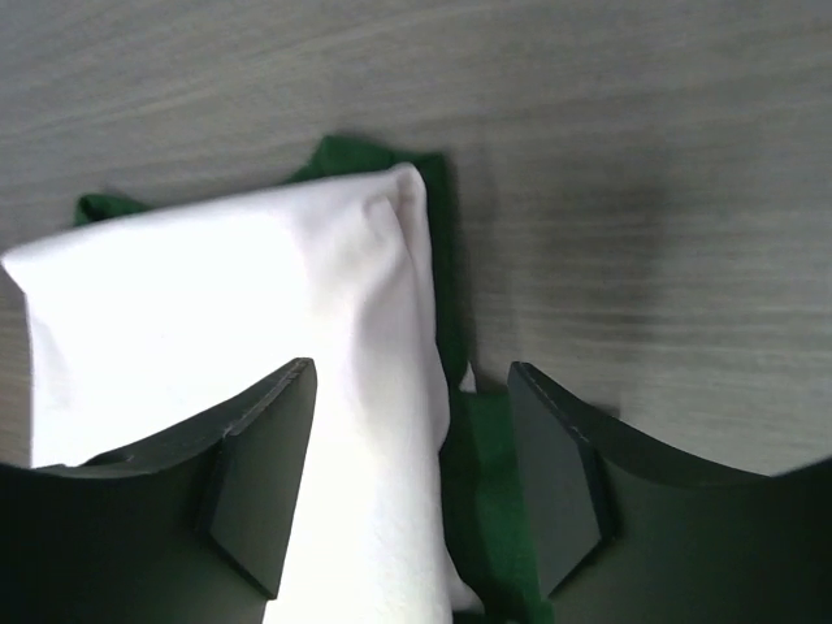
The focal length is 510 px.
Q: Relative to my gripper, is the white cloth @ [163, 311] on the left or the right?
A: Left.
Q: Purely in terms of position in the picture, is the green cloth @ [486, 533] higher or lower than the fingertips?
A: Lower.
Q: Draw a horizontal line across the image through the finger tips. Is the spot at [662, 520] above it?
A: No.
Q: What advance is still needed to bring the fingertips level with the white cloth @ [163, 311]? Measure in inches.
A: 2.5 in.
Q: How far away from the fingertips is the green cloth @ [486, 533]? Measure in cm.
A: 8.7 cm.
